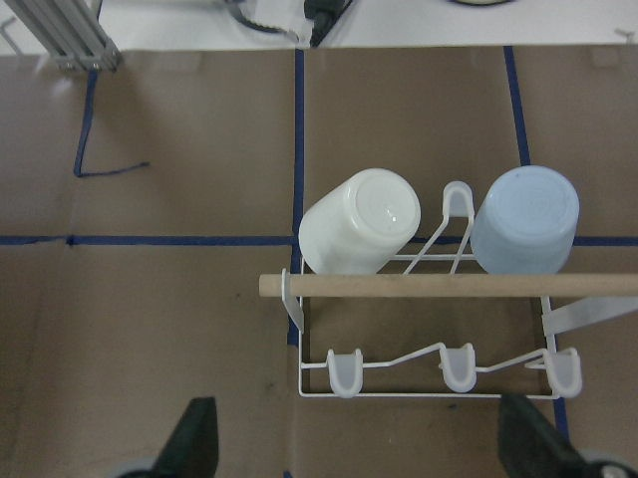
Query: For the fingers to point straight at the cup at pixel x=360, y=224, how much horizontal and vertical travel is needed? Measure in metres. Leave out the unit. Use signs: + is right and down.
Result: [0.013, -0.051]
